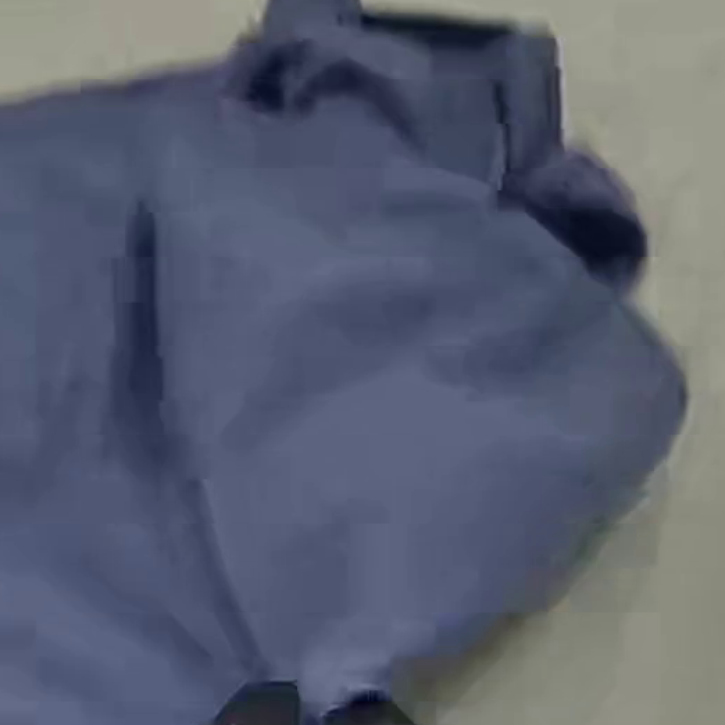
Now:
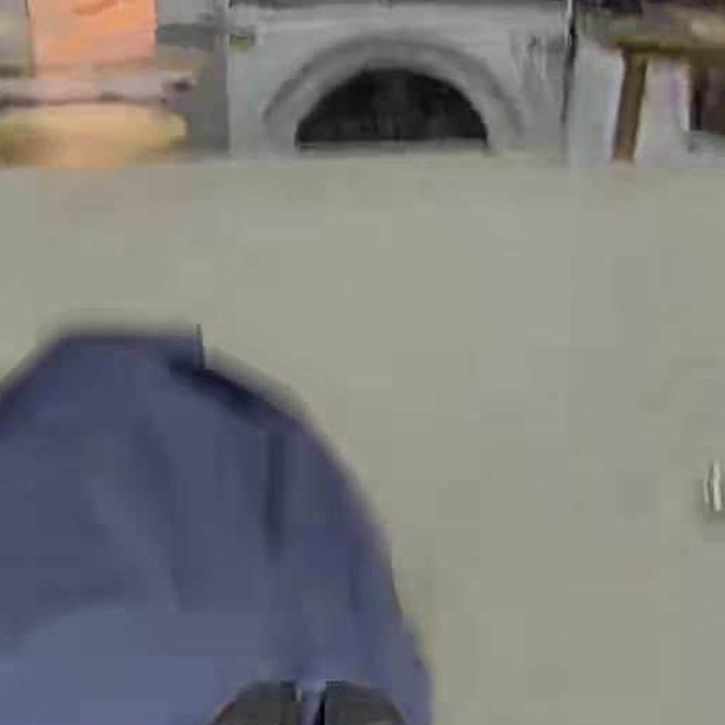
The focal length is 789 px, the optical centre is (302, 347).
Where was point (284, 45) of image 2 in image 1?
out of view
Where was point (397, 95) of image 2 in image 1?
out of view
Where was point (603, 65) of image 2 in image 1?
out of view
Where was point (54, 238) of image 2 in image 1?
out of view
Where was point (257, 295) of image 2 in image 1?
out of view
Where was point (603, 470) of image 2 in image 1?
out of view
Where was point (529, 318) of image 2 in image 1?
out of view
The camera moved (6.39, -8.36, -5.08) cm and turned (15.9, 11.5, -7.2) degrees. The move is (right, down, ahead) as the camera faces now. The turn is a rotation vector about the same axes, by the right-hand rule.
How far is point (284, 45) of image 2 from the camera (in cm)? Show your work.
In image 1: out of view, so can't triangulate
Estimated depth ≈ 127.6 cm
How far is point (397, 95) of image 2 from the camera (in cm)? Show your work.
In image 1: out of view, so can't triangulate
Estimated depth ≈ 133.3 cm
